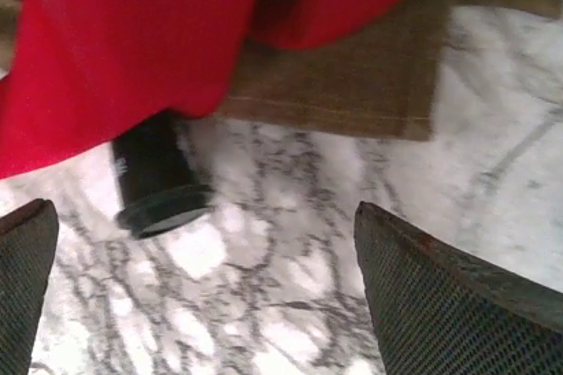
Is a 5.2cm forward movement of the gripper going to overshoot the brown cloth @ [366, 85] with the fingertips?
no
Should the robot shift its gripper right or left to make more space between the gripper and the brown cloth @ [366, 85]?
left
